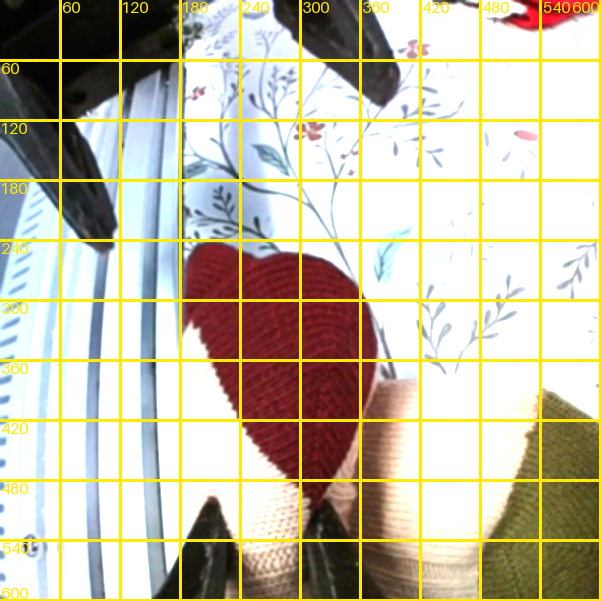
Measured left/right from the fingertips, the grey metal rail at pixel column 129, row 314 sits 58 mm left.
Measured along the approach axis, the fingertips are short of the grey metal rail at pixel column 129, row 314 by 96 mm.
